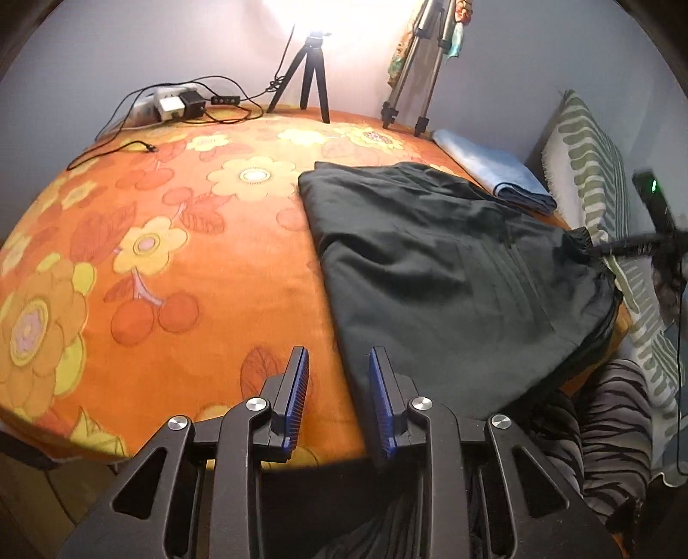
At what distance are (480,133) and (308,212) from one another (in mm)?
706

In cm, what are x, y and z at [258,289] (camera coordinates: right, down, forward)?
(-5.2, 0.3, 16.7)

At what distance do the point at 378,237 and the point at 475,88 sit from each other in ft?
2.196

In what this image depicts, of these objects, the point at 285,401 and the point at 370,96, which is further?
the point at 370,96

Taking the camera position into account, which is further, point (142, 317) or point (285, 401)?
point (142, 317)

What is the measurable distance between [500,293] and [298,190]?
0.213 metres

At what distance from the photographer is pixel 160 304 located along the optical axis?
0.468ft

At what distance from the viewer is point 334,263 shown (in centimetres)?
16.7

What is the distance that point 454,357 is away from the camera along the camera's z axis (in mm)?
145

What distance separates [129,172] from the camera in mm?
236

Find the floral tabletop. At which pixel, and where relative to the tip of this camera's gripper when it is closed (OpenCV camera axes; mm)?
(172, 258), offset (-123, -54, 37)

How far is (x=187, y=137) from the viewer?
1.020 feet

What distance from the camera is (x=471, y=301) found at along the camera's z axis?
7.11 inches

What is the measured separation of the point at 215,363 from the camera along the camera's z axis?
12.9cm

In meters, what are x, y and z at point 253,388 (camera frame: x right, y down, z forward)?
(-0.044, 0.054, 0.125)

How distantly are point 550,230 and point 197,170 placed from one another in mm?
478

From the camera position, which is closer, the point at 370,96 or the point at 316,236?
the point at 316,236

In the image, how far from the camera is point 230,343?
0.456 feet
